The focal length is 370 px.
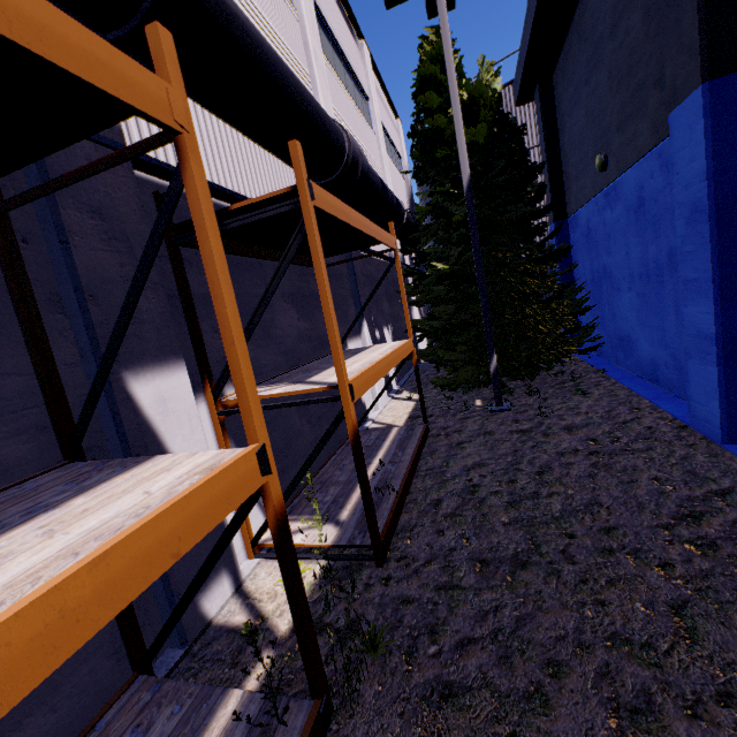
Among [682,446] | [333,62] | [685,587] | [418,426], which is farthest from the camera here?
[333,62]

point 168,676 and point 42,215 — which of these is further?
point 168,676

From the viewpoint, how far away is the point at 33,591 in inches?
49.3

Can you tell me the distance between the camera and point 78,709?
9.60 feet

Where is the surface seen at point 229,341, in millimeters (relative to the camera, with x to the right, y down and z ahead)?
(-891, -174, 2367)

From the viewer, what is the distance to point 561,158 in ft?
45.1

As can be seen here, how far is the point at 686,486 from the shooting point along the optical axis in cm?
480

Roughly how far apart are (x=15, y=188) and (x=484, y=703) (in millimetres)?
5450

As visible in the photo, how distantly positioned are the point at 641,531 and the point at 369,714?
3457 mm

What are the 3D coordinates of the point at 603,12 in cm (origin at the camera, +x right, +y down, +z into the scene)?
(545, -824, 852)

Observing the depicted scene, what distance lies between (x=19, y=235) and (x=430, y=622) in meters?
4.92

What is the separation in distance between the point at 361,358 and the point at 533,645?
4374 mm

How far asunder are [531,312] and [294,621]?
988cm

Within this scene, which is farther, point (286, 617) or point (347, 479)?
point (347, 479)

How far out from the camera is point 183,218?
4762 millimetres

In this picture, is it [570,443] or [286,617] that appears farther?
[570,443]

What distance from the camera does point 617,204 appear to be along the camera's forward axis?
932cm

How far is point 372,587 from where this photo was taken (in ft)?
13.4

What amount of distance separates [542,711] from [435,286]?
38.6 feet

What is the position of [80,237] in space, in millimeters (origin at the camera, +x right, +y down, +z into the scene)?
(-2538, -1150, 3242)

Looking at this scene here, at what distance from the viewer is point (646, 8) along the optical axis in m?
6.79

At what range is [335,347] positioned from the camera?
4.02 meters

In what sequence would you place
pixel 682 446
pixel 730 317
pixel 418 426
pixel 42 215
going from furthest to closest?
pixel 418 426 > pixel 682 446 > pixel 730 317 > pixel 42 215
